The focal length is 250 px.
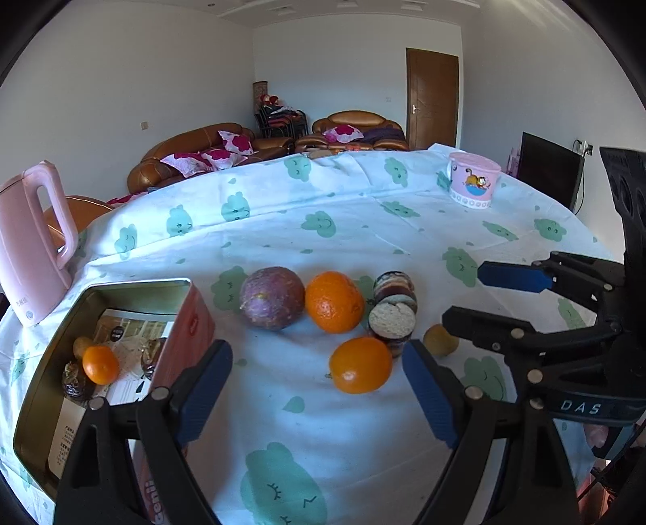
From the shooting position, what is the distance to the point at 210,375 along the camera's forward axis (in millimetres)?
83

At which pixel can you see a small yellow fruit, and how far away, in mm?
(439, 341), 152 mm

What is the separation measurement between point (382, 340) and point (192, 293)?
13.6 centimetres

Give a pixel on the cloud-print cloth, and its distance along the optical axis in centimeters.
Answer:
(323, 226), 32.2 centimeters

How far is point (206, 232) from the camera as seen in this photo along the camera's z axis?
0.326 metres

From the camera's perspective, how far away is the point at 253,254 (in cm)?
27.5

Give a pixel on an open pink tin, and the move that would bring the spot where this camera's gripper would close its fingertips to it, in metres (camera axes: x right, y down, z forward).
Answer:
(189, 318), offset (-0.088, -0.005, 0.023)

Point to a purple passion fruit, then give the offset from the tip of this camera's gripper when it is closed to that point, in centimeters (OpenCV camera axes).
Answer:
[271, 298], offset (-3.0, -2.0, 3.4)

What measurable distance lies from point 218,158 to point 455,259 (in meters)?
2.505

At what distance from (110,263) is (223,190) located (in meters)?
0.217

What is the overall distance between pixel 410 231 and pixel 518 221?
0.243 m

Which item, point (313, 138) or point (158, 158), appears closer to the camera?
point (158, 158)

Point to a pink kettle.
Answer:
[35, 246]

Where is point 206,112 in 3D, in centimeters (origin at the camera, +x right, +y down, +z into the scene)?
(-148.3, -221.4, 254.5)

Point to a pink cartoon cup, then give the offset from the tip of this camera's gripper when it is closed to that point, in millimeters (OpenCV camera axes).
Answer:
(473, 183), offset (271, -194, 210)

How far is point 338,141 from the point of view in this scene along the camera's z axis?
2.923 m

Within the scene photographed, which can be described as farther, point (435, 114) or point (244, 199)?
point (435, 114)

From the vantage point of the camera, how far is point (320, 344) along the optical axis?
0.178 m

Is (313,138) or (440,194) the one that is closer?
(440,194)

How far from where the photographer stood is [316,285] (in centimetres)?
17.2

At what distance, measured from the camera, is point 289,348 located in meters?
0.176

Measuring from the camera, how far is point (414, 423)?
4.92 inches

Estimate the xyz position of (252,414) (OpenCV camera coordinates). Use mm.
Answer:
(-40, 88, 136)
